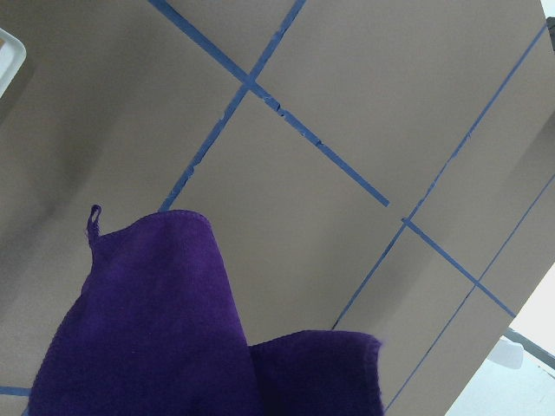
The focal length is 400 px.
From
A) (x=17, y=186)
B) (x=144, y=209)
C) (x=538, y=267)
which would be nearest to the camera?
(x=17, y=186)

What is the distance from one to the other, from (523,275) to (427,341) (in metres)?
0.310

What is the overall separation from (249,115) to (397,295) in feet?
1.481

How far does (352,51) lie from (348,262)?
308 millimetres

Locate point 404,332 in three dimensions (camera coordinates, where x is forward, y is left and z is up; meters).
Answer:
(0.757, -0.237, -0.229)

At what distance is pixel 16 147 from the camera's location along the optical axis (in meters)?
0.324

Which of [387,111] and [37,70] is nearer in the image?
[37,70]

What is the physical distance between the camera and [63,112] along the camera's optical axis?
333 millimetres

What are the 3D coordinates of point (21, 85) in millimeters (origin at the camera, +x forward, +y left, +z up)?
(309, 197, 96)

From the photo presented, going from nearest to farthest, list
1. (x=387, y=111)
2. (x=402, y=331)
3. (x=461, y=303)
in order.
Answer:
(x=387, y=111)
(x=402, y=331)
(x=461, y=303)

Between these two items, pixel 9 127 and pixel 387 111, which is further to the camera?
pixel 387 111

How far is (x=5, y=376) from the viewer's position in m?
0.400

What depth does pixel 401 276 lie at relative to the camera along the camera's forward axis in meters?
0.703

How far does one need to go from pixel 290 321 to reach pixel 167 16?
0.440m

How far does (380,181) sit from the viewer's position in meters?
0.590

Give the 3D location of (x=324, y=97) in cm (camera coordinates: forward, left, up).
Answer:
(47.5, -5.5, 13.3)

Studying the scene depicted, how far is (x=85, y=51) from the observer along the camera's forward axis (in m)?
0.324

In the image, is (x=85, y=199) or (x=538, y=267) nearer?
(x=85, y=199)

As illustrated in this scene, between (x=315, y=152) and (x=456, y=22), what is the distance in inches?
10.64

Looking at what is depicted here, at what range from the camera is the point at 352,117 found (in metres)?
0.511

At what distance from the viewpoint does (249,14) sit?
0.386m

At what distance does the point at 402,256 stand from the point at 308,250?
0.206 metres

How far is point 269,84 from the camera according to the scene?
42.8 centimetres
